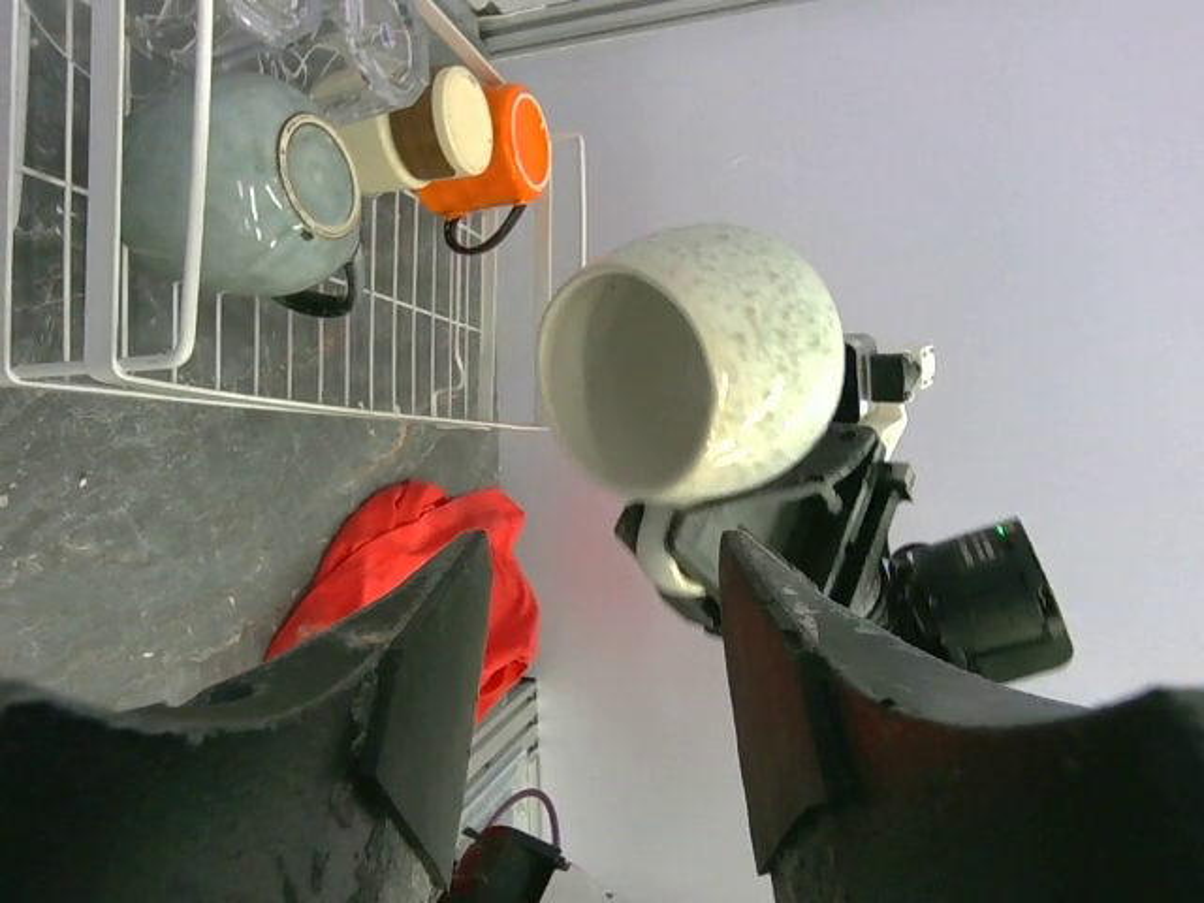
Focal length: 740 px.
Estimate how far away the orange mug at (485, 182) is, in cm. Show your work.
True span: about 12.7 cm
Endpoints: (446, 243), (538, 103)
Span in the image = sqrt((538 - 446)^2 + (243 - 103)^2) = 168 px
Depth = focal length * true span / span in the image = 740 * 12.7 / 168 = 55.9 cm
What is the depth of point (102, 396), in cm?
36.6
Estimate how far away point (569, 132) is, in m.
0.80
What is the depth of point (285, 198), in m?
0.31
